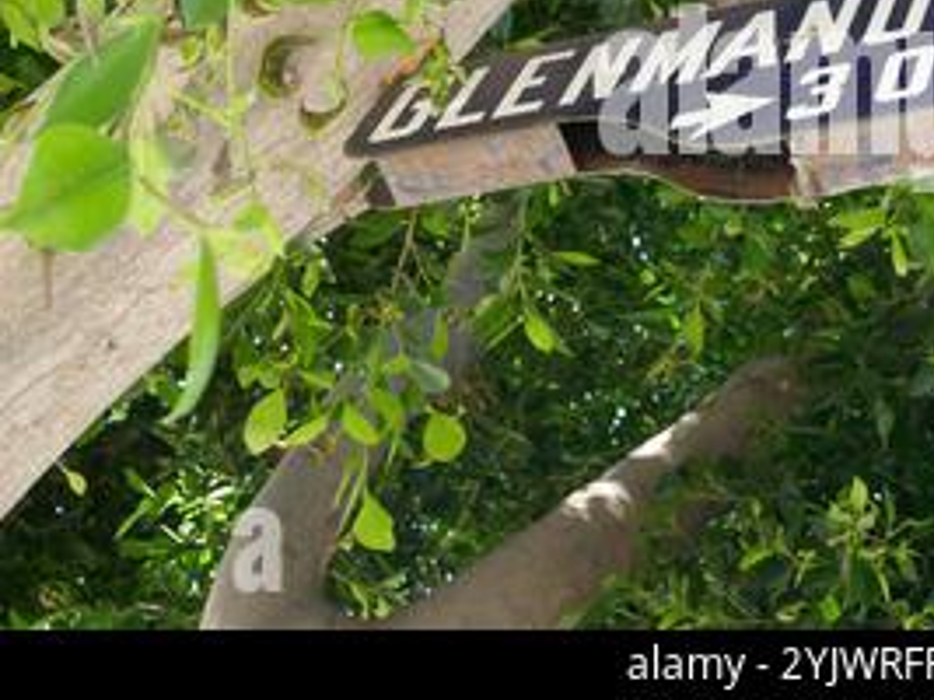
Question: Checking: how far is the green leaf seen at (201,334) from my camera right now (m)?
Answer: 1.53

